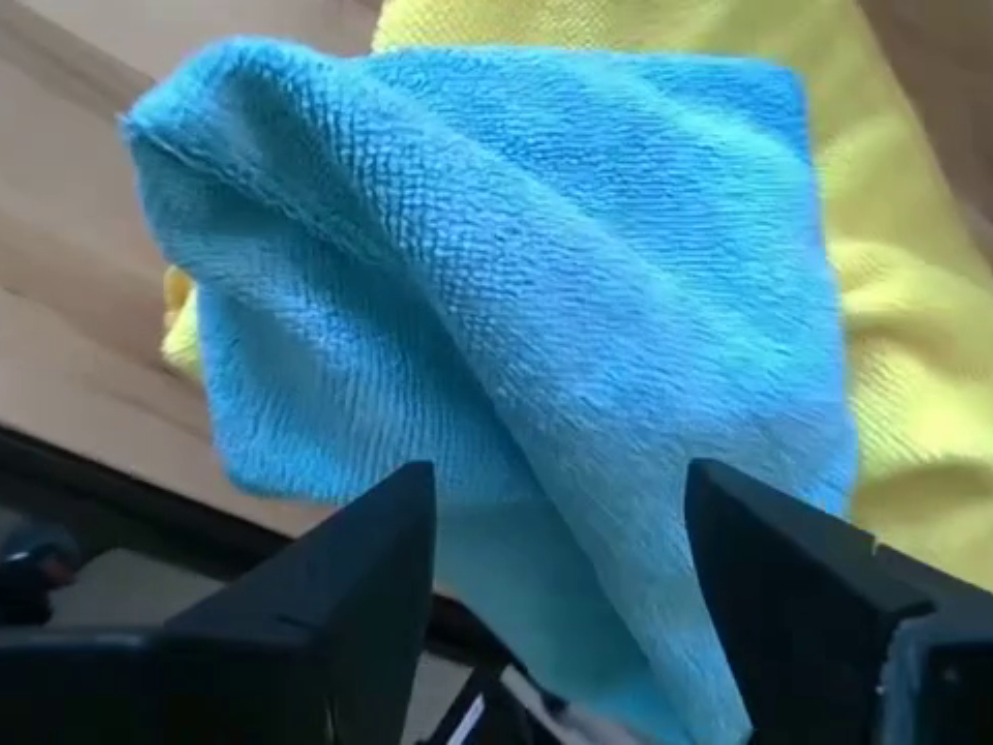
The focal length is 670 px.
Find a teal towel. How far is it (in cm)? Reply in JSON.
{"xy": [491, 234], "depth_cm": 11.9}
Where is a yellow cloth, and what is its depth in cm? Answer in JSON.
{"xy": [946, 381], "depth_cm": 17.1}
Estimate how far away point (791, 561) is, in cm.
7.4
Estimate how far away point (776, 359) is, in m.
0.142
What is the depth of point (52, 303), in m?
0.165
